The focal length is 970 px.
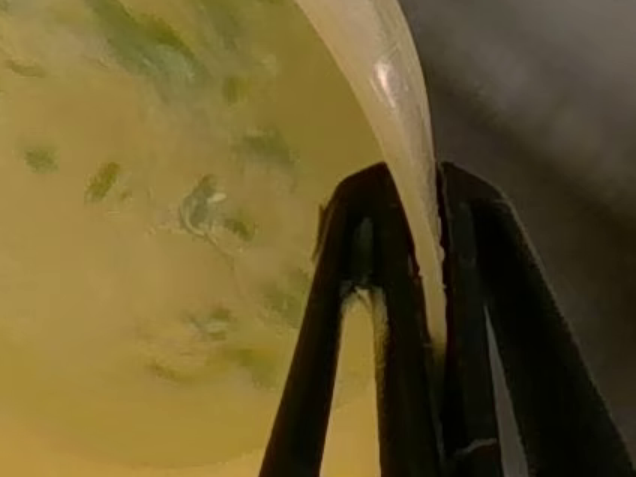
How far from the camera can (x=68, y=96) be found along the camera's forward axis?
0.19 m

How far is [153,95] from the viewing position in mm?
187

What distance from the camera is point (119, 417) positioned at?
20.5 cm

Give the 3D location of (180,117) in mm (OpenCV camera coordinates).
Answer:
(-27, -23, 187)

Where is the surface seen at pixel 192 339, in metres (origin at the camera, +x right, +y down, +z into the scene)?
(-0.026, 0.021, 0.199)

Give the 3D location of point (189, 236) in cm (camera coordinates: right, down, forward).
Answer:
(-2.6, 0.0, 19.5)

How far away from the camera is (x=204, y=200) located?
0.628 ft

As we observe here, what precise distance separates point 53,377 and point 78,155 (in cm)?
4.9

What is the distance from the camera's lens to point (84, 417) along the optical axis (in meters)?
0.21

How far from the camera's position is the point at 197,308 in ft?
0.65

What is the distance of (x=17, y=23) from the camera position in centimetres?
18.5

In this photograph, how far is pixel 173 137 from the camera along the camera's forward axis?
0.19 metres

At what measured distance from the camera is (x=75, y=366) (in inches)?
8.22
